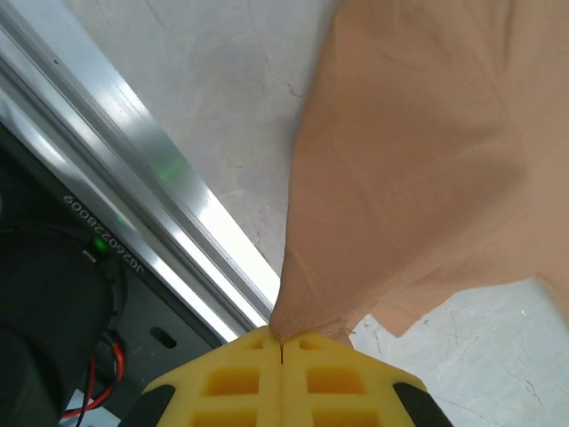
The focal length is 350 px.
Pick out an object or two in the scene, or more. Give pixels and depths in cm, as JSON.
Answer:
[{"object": "pale table", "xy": [204, 80], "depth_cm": 14.3}, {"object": "tan t-shirt", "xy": [417, 169], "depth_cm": 16.1}, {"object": "metal rail", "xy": [132, 187], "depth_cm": 16.8}]

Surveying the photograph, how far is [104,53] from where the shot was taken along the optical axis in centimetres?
13.7

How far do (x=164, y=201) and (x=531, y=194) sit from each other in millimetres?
185

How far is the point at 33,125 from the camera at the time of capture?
0.490ft

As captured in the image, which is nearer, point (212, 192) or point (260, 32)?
point (260, 32)

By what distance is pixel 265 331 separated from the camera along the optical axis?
0.086 metres

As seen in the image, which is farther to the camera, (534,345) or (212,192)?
(534,345)

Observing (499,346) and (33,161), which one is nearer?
(33,161)

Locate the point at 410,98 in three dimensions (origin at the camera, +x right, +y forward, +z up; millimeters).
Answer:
(58, 153, 51)

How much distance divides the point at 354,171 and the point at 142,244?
10.7 cm

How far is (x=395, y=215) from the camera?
0.161 metres

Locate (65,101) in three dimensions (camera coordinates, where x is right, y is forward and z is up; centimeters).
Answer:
(-9.3, 15.0, 4.9)

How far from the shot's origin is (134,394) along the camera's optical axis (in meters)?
0.190

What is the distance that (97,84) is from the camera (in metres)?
0.145

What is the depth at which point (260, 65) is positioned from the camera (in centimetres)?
14.4

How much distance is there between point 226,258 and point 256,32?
0.109 meters

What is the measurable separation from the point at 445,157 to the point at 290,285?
4.08 inches

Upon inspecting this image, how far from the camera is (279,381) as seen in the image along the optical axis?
0.210 feet
